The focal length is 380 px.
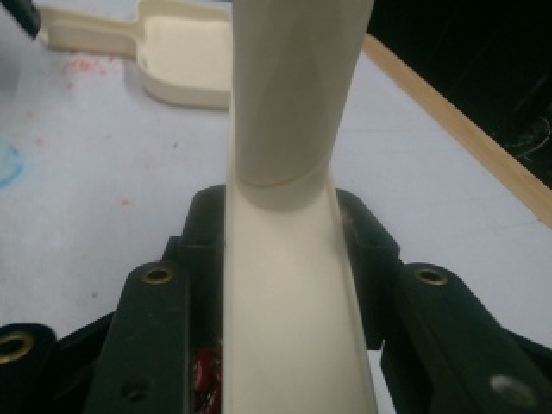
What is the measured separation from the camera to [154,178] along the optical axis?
22.7 centimetres

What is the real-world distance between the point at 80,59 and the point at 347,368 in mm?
319

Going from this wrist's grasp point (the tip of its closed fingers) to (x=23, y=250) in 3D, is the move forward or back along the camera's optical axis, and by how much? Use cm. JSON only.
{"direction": "forward", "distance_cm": 5.6}

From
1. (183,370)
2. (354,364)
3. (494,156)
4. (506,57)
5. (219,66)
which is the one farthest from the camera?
(506,57)

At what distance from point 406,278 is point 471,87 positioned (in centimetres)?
151.3

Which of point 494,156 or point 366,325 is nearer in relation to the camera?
point 366,325

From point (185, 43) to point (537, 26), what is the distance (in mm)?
1314

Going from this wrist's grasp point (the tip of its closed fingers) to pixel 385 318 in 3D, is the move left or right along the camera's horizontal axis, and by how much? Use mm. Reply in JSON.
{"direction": "right", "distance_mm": 24}

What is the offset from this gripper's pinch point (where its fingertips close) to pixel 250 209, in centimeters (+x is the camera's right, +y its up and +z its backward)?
(-0.5, 0.6, 2.0)

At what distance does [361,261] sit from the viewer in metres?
0.08

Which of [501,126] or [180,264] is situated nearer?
[180,264]

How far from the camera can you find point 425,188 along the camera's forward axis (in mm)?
305

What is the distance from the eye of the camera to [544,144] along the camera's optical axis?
1.62 m

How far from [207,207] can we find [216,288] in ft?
0.08

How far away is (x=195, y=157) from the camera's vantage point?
25.2 cm

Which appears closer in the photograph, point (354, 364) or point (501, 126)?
point (354, 364)

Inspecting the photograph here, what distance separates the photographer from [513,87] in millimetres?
1384

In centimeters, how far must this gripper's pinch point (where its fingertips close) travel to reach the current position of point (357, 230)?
3.2

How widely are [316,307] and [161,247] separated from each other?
13.5 cm

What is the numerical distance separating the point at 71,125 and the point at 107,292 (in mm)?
131

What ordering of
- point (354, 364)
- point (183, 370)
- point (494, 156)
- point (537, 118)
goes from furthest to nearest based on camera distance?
point (537, 118) → point (494, 156) → point (354, 364) → point (183, 370)

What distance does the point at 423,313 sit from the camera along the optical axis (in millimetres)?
64

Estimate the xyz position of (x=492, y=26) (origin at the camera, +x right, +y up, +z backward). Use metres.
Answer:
(0.667, 0.559, -1.217)

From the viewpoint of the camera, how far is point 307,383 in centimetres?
6.8

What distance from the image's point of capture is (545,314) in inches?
9.71

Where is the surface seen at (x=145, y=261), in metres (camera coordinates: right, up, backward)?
(-0.066, -0.028, -0.186)

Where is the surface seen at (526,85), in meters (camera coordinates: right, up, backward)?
(0.872, 0.425, -1.385)
